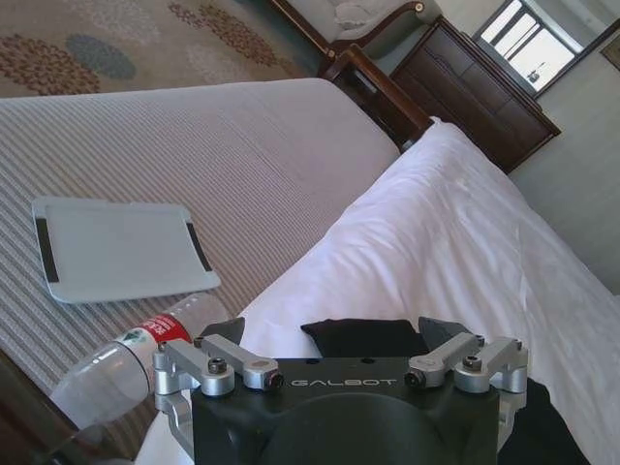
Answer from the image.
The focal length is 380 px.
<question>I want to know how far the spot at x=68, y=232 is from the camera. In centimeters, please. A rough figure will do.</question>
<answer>43 centimeters</answer>
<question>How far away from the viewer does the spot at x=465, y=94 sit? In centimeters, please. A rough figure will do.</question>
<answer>273 centimeters</answer>
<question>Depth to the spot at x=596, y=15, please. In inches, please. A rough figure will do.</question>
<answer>104 inches</answer>
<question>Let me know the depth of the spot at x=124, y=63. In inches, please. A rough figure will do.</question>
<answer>59 inches</answer>
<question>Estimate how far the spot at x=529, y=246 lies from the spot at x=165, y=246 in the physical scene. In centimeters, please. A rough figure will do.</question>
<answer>90 centimeters</answer>
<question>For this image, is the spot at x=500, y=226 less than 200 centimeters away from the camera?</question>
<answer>Yes</answer>
